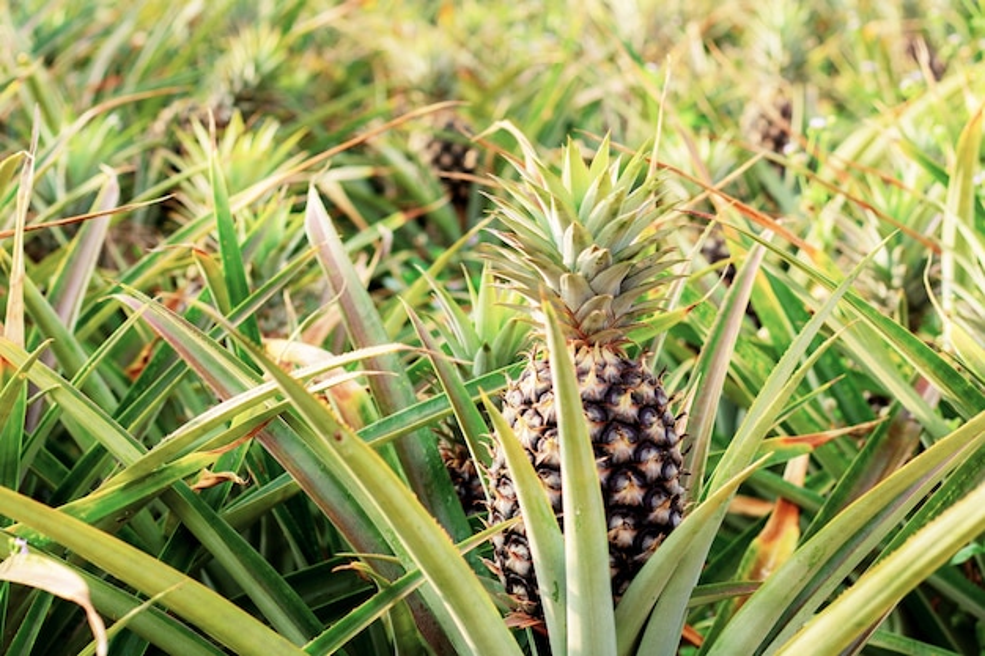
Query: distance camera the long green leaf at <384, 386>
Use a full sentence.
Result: The estimated depth of the long green leaf at <384, 386> from the camera is 44.6 inches.
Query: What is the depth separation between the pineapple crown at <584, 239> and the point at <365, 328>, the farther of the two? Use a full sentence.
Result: The distance from the camera to the point at <365, 328> minus the distance to the pineapple crown at <584, 239> comes out to 6.4 inches.
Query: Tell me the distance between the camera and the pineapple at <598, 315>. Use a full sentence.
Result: The distance between the lens and the pineapple at <598, 315> is 39.1 inches.
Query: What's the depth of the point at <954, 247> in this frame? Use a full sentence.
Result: The estimated depth of the point at <954, 247> from the camera is 51.1 inches.
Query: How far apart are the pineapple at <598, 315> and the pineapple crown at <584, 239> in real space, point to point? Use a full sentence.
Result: In the real scene, the pineapple at <598, 315> and the pineapple crown at <584, 239> are separated by 2.0 inches, point to point.
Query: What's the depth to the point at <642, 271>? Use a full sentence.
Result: From where the picture was taken, the point at <642, 271> is about 39.6 inches away.
